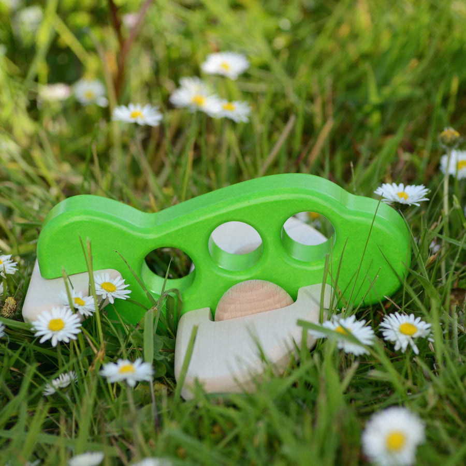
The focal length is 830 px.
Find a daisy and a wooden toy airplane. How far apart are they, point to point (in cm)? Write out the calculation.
Daisy: at (348, 330), depth ≈ 29.0 cm
Wooden toy airplane: at (225, 269), depth ≈ 32.1 cm
Gap across the image ≈ 4.8 cm
Depth gap = 32.1 - 29.0 = 3.1 cm
Distance = √(gap across the image² + depth gap²) = √(4.8² + 3.1²) = 5.7 cm
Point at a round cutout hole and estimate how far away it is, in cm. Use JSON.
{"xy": [308, 236], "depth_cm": 34.4}
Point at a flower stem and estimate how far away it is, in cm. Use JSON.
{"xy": [445, 213], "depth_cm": 35.8}
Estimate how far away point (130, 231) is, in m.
0.313
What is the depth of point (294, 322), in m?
0.303
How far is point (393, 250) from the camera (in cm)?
31.8
